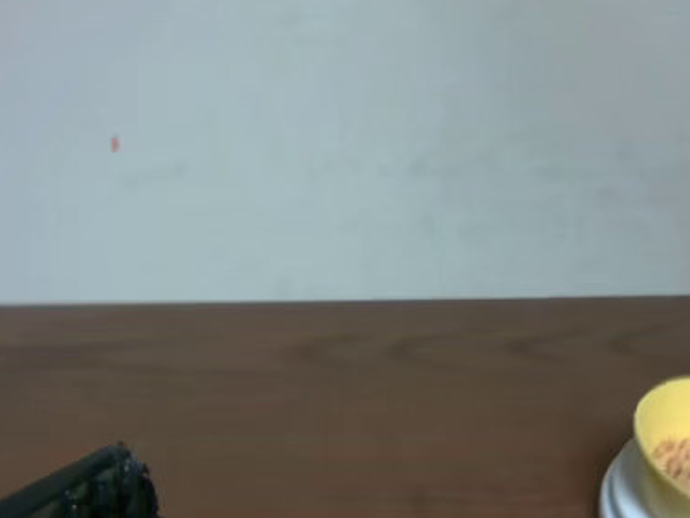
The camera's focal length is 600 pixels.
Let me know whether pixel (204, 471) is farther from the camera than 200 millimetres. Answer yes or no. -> yes
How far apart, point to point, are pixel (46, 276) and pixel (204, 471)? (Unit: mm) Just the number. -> 328
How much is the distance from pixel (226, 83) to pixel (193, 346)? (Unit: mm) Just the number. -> 236
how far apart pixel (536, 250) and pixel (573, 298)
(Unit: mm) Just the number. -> 71
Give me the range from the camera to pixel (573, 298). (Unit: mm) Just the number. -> 620
